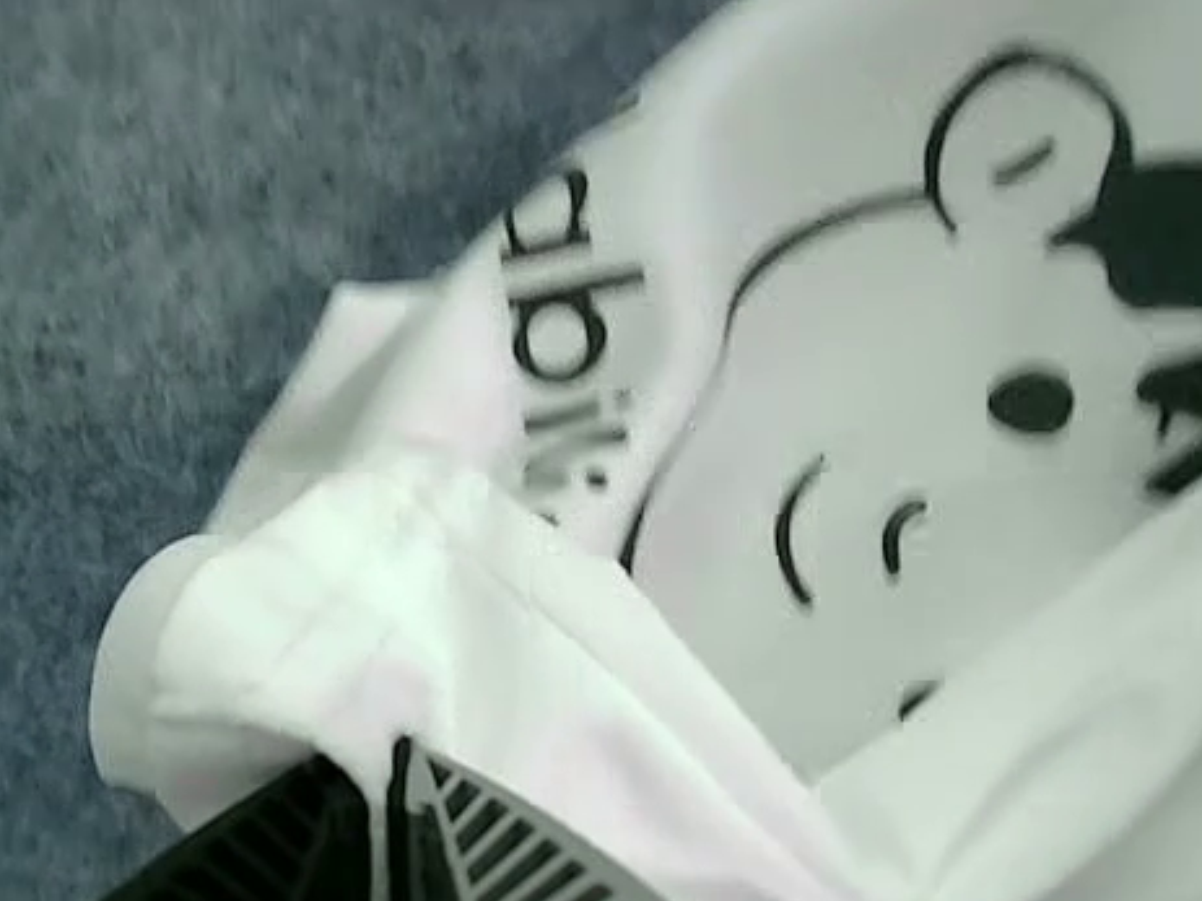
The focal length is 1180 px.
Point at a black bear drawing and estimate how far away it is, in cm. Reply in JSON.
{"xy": [1031, 403], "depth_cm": 17.1}
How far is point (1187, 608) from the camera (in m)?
0.15
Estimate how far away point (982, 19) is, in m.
0.17
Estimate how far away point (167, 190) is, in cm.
18.5
